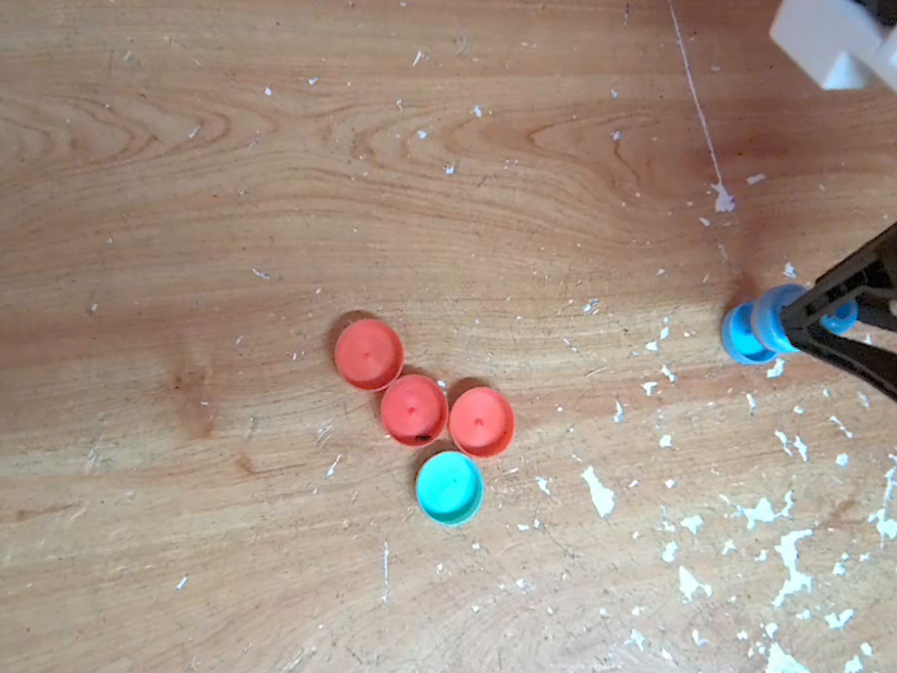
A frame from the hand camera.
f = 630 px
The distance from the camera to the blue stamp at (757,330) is 26.5 cm.
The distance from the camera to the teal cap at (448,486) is 24.6 cm.
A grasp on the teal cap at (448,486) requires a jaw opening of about 2.7 cm.
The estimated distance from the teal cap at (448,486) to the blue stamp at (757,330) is 14.5 cm.
